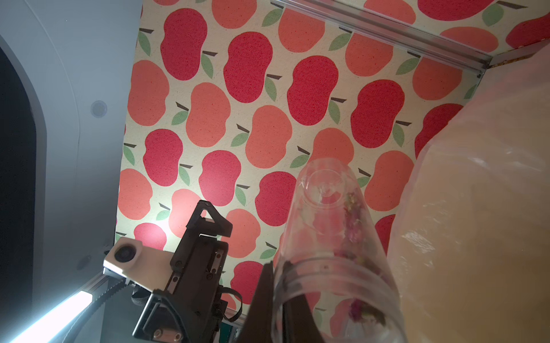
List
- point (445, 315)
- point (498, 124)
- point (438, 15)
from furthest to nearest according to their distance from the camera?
point (438, 15) > point (445, 315) > point (498, 124)

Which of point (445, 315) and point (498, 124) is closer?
point (498, 124)

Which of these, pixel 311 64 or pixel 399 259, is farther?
pixel 311 64

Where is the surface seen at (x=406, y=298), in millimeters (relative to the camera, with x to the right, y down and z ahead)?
(116, 111, 172)

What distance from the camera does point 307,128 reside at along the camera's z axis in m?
0.585

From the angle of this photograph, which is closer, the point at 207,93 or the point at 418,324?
the point at 418,324

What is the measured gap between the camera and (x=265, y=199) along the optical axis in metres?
0.650

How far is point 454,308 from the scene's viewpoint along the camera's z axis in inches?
6.28

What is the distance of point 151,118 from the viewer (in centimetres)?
62.8

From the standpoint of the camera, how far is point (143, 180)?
2.232 ft

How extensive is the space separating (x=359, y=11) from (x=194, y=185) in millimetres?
675

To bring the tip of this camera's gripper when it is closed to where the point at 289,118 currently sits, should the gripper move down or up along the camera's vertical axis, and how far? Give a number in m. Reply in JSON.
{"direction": "up", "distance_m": 0.184}

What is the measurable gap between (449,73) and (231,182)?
69.4 cm

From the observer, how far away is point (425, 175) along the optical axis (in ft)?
0.611

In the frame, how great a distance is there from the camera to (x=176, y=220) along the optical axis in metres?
0.705

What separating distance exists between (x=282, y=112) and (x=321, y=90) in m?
0.127

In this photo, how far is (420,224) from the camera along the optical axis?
0.589 ft

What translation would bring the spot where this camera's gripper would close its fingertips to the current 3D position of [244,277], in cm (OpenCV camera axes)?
(-12.3, 34.9, 63.7)

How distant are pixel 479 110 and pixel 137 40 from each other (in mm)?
788

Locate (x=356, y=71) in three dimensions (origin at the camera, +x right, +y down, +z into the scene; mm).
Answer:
(225, -246, 539)

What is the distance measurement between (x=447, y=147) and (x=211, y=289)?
10.85 inches

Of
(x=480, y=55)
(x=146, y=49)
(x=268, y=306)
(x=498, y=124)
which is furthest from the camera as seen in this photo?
(x=146, y=49)

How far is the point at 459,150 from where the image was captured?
0.160 m

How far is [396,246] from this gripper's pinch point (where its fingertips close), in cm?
15.5

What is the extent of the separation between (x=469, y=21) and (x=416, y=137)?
0.261m

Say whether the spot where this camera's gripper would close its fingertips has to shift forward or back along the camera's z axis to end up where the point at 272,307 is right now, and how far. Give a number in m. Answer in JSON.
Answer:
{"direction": "back", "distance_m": 0.023}

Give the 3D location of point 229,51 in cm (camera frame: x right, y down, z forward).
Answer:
(-13.8, -31.2, 56.3)
